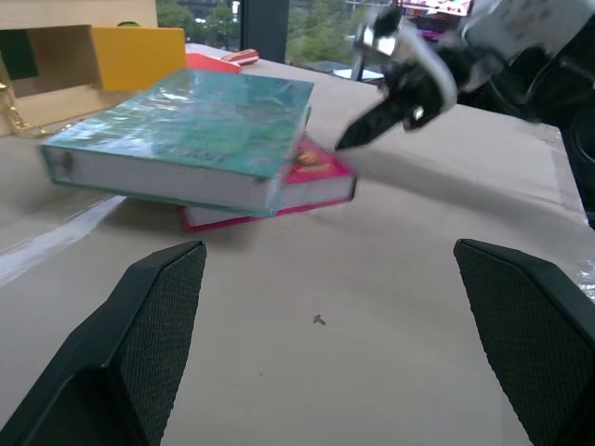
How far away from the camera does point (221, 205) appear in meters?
0.251

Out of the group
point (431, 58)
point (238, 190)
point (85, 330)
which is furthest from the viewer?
point (431, 58)

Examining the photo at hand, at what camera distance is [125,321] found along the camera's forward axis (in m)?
0.061

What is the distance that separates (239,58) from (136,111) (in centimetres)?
43.5

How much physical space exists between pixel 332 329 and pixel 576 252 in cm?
23.8

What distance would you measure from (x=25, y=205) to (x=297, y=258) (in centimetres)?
21.1

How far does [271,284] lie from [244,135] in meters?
0.123

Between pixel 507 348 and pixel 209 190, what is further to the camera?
pixel 209 190

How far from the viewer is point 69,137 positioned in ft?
0.848

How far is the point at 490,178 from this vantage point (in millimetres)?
408

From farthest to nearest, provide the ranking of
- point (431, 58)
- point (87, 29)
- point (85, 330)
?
point (87, 29)
point (431, 58)
point (85, 330)

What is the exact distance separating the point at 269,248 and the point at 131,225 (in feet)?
0.339

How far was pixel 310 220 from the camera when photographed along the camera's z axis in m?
0.303

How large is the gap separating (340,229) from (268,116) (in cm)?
12.4

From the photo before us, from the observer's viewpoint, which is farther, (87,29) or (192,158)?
(87,29)

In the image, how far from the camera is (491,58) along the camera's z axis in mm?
323

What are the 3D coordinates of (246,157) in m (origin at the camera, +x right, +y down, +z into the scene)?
(-0.035, -0.048, 0.255)

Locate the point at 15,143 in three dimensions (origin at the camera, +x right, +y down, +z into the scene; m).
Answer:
(-0.286, -0.084, 0.368)

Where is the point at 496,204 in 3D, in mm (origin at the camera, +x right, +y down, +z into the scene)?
(196, -21, 360)

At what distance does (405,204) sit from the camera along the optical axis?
33.8 centimetres

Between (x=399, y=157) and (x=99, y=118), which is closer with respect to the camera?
(x=99, y=118)

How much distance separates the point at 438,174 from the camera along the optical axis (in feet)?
1.314

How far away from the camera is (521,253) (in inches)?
3.26
